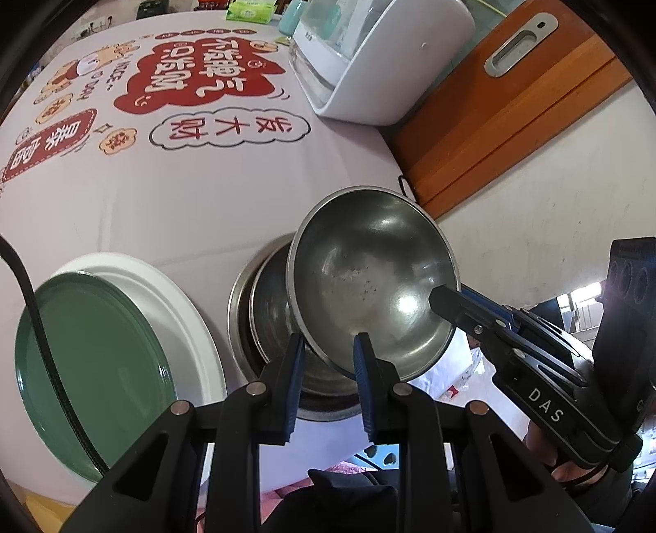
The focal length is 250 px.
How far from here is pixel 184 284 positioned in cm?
19.9

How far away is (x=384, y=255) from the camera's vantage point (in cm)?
15.7

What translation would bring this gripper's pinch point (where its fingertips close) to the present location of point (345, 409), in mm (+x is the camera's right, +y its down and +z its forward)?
(14, 62, 37)

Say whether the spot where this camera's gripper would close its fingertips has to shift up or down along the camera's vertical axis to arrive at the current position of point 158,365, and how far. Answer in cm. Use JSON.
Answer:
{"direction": "down", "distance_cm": 2.6}

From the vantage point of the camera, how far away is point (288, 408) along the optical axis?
74mm

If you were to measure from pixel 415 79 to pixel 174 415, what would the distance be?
418 millimetres

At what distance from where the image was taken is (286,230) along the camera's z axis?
0.834 ft

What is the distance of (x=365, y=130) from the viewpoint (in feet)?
1.204

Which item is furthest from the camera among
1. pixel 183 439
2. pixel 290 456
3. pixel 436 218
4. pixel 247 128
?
pixel 436 218

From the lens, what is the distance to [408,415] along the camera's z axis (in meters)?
0.064

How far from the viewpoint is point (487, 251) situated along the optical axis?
28.2 cm

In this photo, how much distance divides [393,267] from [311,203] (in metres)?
0.153

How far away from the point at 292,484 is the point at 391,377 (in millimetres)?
191

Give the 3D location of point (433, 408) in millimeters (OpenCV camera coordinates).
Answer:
(33, 40, 66)

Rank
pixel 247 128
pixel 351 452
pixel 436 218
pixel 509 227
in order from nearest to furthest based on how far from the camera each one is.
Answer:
pixel 351 452 < pixel 509 227 < pixel 247 128 < pixel 436 218

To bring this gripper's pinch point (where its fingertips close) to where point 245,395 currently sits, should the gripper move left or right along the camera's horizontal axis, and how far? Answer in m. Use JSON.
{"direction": "left", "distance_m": 0.027}

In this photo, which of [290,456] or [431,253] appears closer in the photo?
[431,253]

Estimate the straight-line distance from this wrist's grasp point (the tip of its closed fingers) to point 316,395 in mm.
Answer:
61

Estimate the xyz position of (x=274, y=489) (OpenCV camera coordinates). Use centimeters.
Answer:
(-4.9, 19.6, 16.9)

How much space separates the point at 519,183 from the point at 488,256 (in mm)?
106

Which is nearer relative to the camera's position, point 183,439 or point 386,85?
point 183,439

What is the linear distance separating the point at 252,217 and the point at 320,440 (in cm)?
22.9

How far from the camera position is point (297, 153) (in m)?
0.293

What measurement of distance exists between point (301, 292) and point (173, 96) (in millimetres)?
367

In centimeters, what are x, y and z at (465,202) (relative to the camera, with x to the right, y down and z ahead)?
(19.0, -10.4, 29.6)

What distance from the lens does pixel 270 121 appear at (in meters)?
0.294
